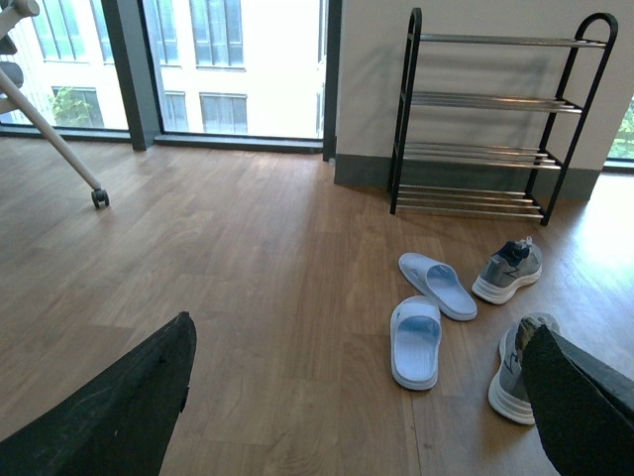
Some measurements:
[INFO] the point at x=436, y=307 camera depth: 31.8 inches.
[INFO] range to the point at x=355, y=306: 34.9 inches.
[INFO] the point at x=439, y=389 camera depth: 27.9 inches.
